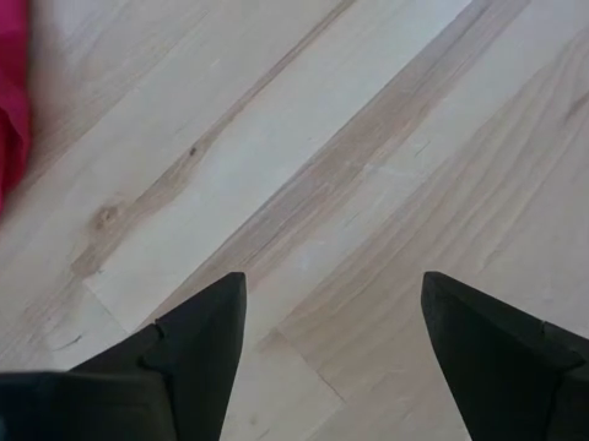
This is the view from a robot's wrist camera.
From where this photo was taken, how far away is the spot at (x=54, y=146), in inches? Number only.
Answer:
8.3
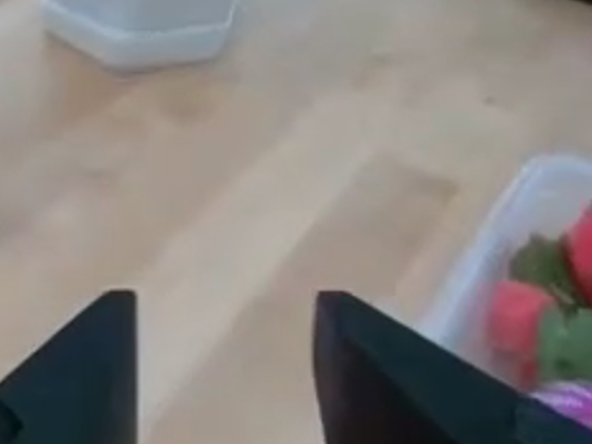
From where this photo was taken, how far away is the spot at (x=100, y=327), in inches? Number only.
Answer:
3.6
